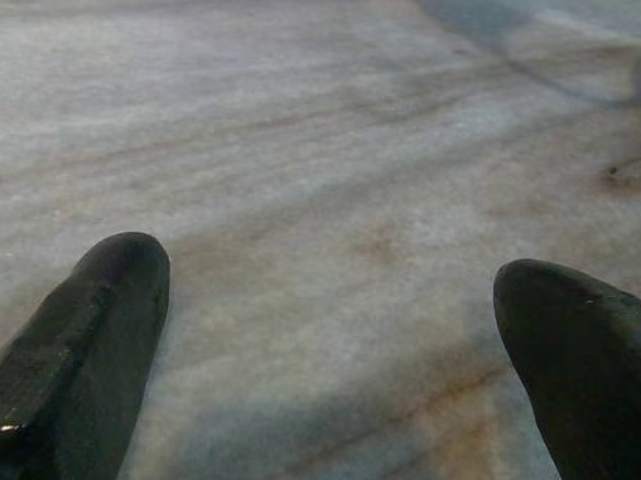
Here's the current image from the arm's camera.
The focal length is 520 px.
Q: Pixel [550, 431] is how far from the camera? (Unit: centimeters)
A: I'd say 8.4cm.
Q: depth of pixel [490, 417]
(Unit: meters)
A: 0.101m.
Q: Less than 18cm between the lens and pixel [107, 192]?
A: yes
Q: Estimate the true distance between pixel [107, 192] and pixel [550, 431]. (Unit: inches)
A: Around 4.1in, point to point.
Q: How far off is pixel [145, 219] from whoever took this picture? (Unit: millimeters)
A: 116mm from the camera.
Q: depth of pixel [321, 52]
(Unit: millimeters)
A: Somewhere near 183mm.
